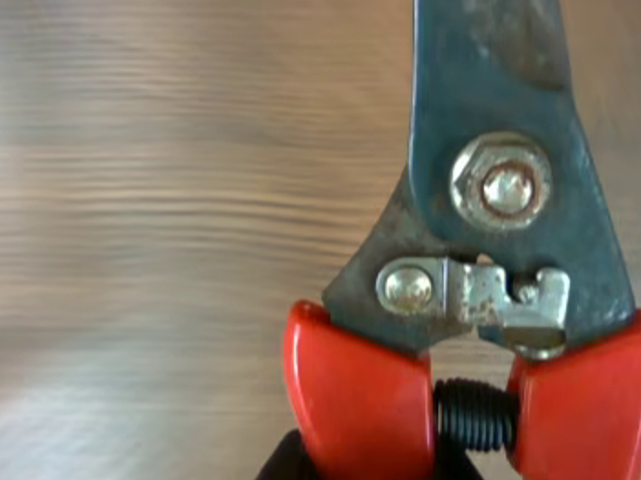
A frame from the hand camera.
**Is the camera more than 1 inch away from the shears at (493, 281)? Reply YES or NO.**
YES

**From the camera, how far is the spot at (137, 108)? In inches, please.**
approx. 6.5 inches

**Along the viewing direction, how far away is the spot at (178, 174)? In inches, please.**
approx. 6.7 inches

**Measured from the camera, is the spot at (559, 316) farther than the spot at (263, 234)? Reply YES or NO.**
NO

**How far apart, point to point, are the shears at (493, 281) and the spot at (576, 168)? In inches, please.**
approx. 0.7 inches

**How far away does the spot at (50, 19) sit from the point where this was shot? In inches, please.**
approx. 6.4 inches

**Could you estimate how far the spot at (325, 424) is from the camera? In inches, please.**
approx. 3.2 inches

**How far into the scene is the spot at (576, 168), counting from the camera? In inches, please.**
approx. 2.8 inches

